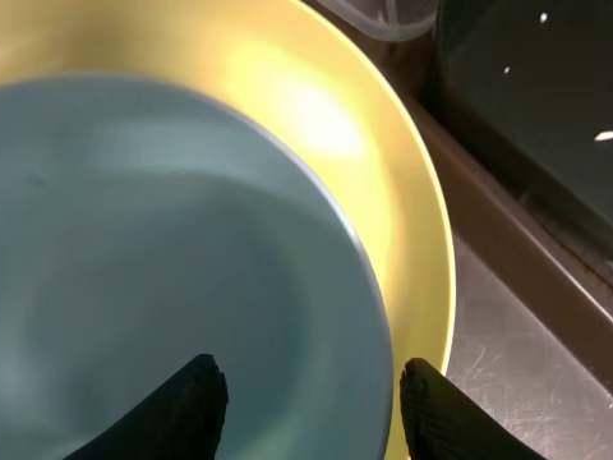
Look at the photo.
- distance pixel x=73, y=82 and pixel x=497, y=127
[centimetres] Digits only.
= 11.8
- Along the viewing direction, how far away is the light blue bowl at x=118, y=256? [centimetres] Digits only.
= 12.3
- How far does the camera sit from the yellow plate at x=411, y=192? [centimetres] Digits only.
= 11.7
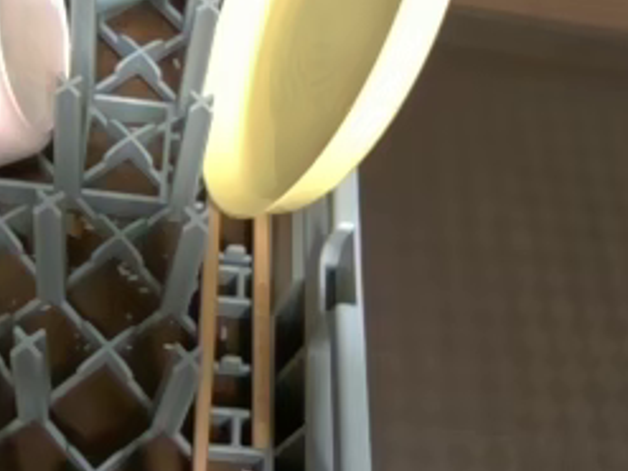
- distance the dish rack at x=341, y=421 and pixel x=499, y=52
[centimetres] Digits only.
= 30.3
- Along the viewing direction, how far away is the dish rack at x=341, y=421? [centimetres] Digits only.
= 27.1
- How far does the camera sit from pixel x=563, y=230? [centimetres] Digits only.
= 45.1
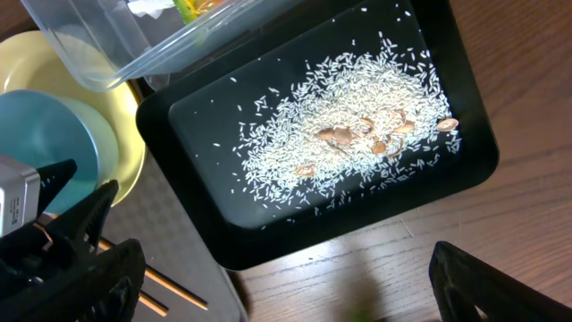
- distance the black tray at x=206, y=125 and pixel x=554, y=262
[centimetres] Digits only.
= 37.7
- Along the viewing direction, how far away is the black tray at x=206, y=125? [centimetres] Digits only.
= 29.2
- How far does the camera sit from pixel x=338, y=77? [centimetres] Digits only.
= 26.4
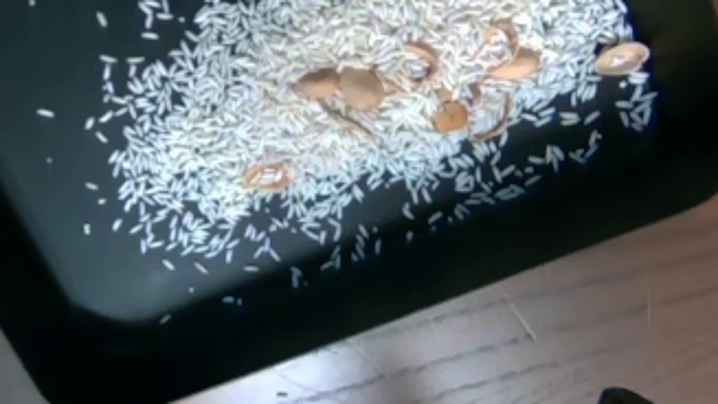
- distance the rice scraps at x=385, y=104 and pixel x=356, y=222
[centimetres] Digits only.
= 5.0
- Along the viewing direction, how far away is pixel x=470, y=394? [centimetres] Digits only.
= 32.7
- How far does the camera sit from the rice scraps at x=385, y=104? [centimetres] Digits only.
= 27.7
